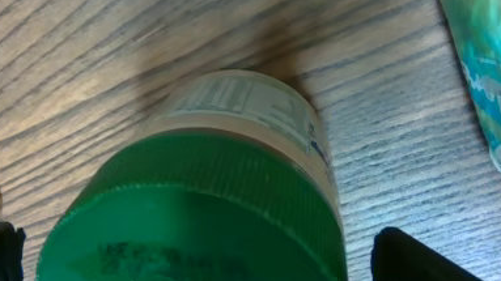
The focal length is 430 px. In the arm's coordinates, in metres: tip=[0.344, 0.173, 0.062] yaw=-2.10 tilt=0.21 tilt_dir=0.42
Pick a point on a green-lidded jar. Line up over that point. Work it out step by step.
Green-lidded jar: at (192, 245)
Where the gripper would land: (207, 247)
Offset right in the image ~ -0.001 m
Offset up in the image ~ 0.011 m
Image right, in the arm's axes = (cos(yaw), sin(yaw)) = (cos(-2.10), sin(-2.10)) = (-0.505, -0.863)
Image up, in the arm's axes = (-sin(yaw), cos(yaw)) = (0.863, -0.505)
Move = offset right * image right + offset up * image up = -0.001 * (-0.505, -0.863) + 0.011 * (0.863, -0.505) = (0.010, -0.005) m
Target = tip + move = (0.344, 0.173) + (0.010, -0.005) = (0.354, 0.168) m
Distance to move = sqrt(0.010**2 + (-0.005)**2) = 0.011 m
Lined up before moving (within 0.02 m)? 0.011 < 0.02, so yes
